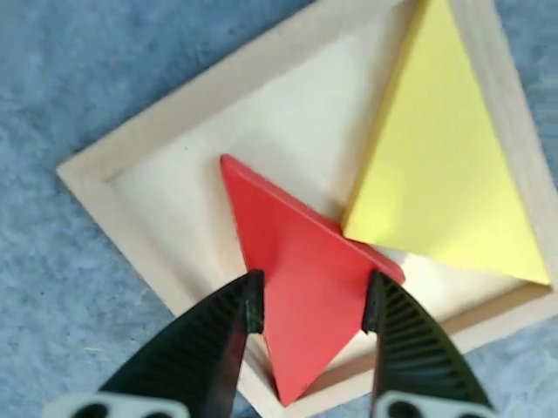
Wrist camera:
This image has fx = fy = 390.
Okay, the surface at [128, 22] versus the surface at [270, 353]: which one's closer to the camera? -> the surface at [128, 22]
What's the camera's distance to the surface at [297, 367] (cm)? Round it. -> 14 cm
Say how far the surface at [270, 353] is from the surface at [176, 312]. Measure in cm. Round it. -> 4 cm
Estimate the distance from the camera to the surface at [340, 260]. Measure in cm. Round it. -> 12 cm
